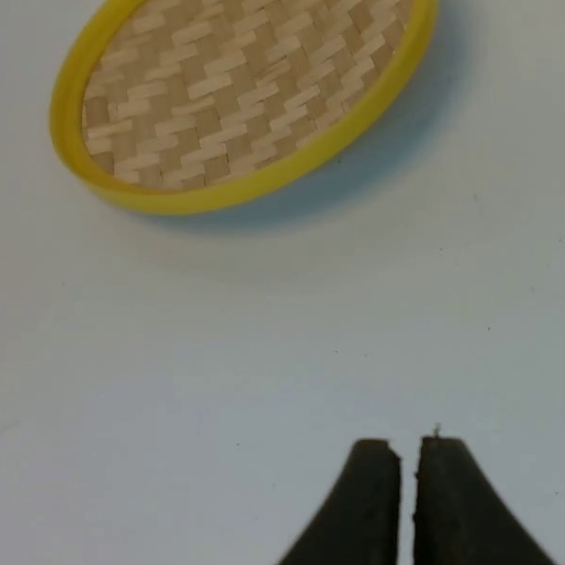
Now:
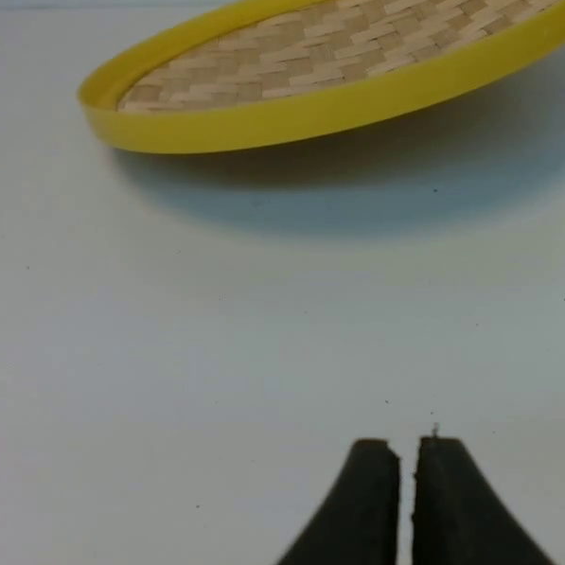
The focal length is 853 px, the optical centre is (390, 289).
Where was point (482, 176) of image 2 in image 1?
[370, 140]
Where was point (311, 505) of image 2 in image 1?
[304, 434]
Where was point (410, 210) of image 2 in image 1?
[323, 184]
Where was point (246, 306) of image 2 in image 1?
[226, 292]
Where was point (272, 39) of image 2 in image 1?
[176, 12]
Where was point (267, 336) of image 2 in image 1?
[247, 315]
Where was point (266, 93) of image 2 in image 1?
[190, 88]
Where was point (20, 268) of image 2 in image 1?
[57, 287]
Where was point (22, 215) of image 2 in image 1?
[38, 237]
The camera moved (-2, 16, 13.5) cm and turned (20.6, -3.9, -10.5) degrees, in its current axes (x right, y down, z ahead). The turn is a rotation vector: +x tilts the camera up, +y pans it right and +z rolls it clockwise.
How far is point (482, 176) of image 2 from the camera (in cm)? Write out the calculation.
Match in image 1: (370, 140)
Lens distortion: small
With the camera's turn undone = (370, 140) rotated by (-20.6, 3.9, 10.5) degrees = (428, 453)
Shift in y = 453 − 176 = 277 px
Pixels from centre = 453 − 289 = 164 px
Depth = (focal length × move down − pixels from centre × move ahead) / shift = (853 × 16 − 164 × 13.5) / 277 = (13648 − 2214) / 277 = 11434 / 277 = 41.3 cm
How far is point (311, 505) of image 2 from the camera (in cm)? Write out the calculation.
Match in image 1: (304, 434)
Lens distortion: small
With the camera's turn undone = (304, 434) rotated by (-20.6, 3.9, 10.5) degrees = (296, 766)
Shift in y = 766 − 505 = 261 px
Pixels from centre = 766 − 289 = 477 px
Depth = (focal length × move down − pixels from centre × move ahead) / shift = (853 × 16 − 477 × 13.5) / 261 = (13648 − 6439.5) / 261 = 7208.5 / 261 = 27.6 cm
